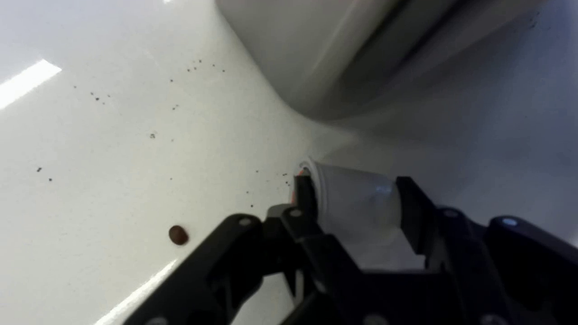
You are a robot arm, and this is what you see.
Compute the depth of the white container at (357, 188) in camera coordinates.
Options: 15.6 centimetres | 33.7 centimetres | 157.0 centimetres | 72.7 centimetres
15.6 centimetres
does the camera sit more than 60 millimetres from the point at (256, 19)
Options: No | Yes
Yes
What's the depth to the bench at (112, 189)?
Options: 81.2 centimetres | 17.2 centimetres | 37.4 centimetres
17.2 centimetres
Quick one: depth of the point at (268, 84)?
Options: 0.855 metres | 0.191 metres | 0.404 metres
0.191 metres
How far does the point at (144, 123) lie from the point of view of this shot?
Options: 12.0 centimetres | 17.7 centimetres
17.7 centimetres
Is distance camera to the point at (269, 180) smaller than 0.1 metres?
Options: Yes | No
No
